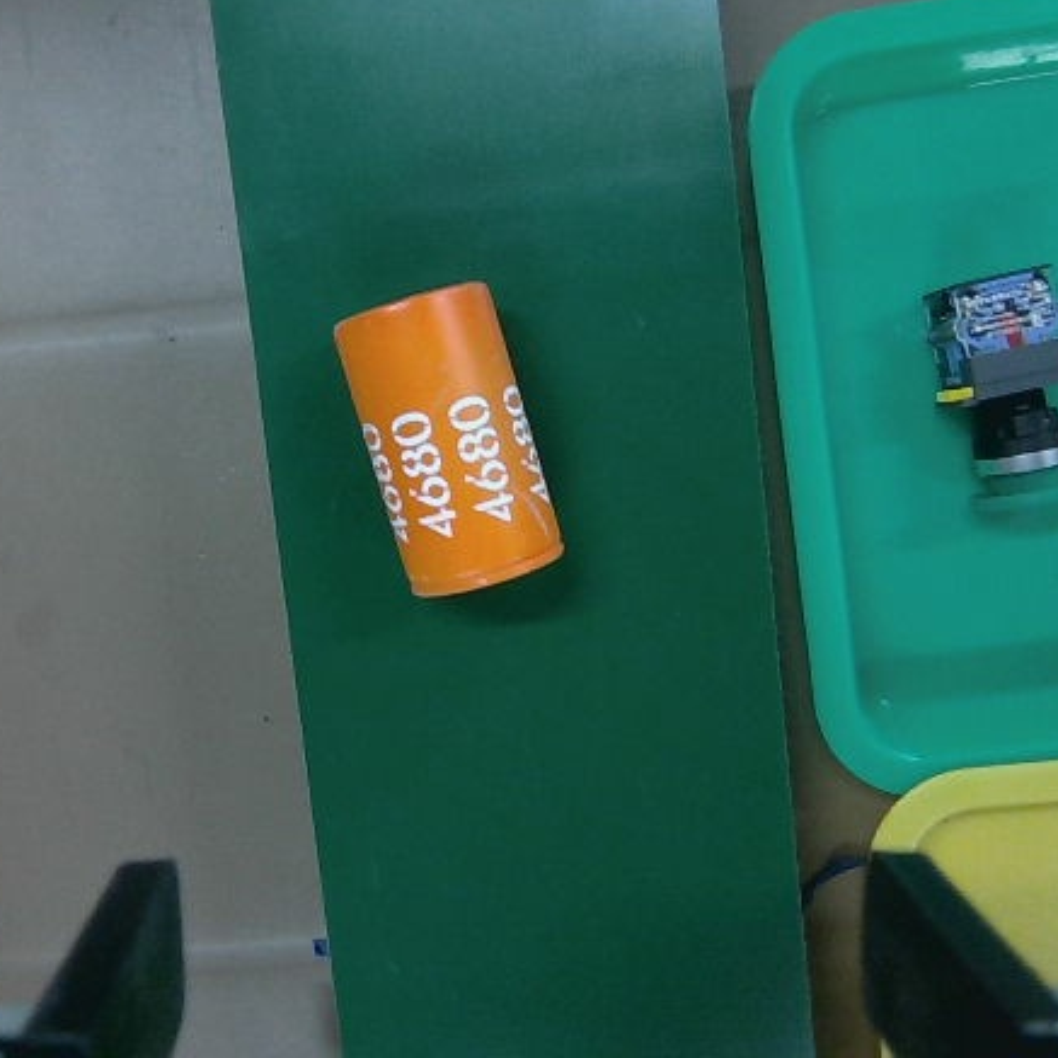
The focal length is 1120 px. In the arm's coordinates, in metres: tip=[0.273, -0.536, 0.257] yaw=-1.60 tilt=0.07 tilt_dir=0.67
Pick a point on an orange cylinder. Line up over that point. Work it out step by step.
Orange cylinder: at (424, 357)
Spot straight below the gripper: (502, 643)
Offset right in the picture ~ -0.020 m
Offset up in the picture ~ 0.085 m
Picture right, in the arm's axes = (cos(yaw), sin(yaw)) = (cos(-1.60), sin(-1.60)) = (-0.029, -1.000)
Picture up, in the arm's axes = (-sin(yaw), cos(yaw)) = (1.000, -0.029)
Move = offset right * picture right + offset up * picture up = -0.020 * (-0.029, -1.000) + 0.085 * (1.000, -0.029) = (0.086, 0.018) m
Target = tip + move = (0.273, -0.536) + (0.086, 0.018) = (0.359, -0.518) m
Length of the move = sqrt(0.086**2 + 0.018**2) = 0.088 m
Lined up already (within 0.02 m)? 0.088 >= 0.02, so no
